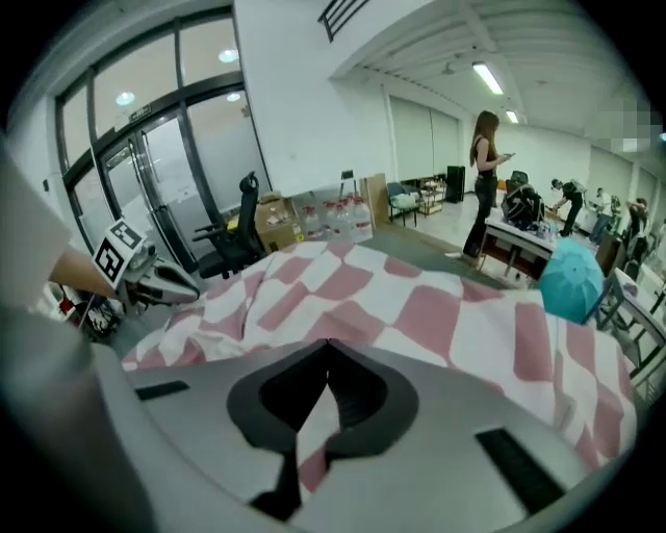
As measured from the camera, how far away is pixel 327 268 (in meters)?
0.293

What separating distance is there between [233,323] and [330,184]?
2.089 metres

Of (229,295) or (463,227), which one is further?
(463,227)

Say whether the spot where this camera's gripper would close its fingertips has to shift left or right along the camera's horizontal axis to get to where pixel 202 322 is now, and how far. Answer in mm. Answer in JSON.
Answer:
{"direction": "left", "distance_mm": 209}

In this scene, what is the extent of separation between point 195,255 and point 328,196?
2363 mm

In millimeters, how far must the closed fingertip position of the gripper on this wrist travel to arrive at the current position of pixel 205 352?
192

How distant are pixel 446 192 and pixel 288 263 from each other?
5.294 metres

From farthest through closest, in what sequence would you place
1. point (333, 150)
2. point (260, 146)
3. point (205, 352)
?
1. point (333, 150)
2. point (260, 146)
3. point (205, 352)

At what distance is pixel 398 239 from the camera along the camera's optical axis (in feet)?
6.280

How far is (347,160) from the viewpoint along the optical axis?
2.272m

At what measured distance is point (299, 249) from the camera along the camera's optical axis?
1.228 ft

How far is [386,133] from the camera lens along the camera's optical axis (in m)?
2.327

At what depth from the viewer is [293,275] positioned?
0.291m

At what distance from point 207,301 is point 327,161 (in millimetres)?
2520

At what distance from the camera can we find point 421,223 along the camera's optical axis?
283.1 cm

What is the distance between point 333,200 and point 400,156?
2175mm

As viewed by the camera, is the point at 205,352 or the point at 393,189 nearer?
the point at 205,352

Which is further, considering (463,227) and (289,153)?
(463,227)

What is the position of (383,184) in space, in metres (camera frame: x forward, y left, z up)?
(2.729, -0.995, 1.512)

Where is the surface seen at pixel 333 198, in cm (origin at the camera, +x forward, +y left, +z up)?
(211.5, -3.1, 92.6)

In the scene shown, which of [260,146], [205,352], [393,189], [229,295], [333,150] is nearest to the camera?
[205,352]

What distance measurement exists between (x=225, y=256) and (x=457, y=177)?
5.339 m

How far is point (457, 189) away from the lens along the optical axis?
3464mm

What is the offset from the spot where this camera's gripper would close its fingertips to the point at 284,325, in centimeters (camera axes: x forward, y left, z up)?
(9.4, 5.6, -3.0)

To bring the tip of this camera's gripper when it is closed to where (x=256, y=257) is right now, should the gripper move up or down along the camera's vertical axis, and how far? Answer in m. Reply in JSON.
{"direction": "up", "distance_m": 0.112}

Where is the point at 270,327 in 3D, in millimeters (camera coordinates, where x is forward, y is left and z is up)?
(200, 84, -87)

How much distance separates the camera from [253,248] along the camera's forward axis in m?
1.289
